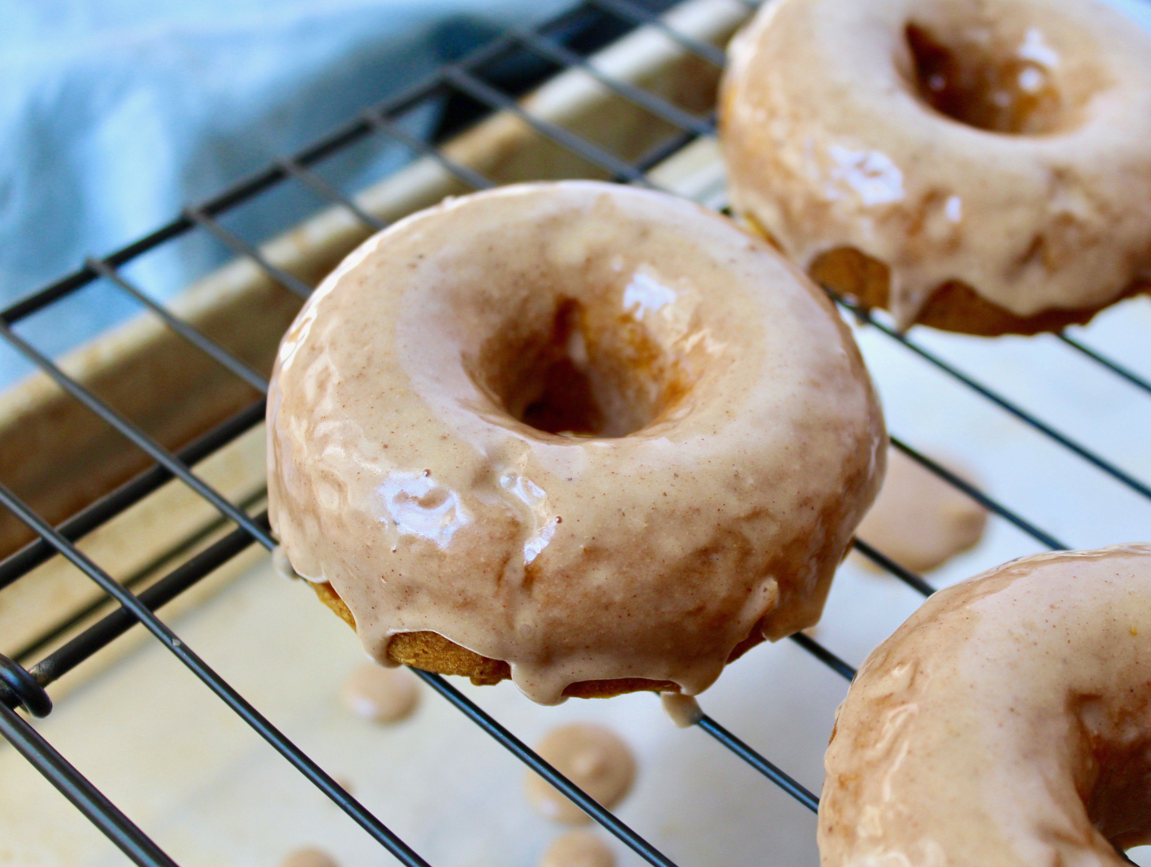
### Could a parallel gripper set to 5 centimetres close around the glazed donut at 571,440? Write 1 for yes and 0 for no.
0

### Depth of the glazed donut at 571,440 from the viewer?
23.6 centimetres

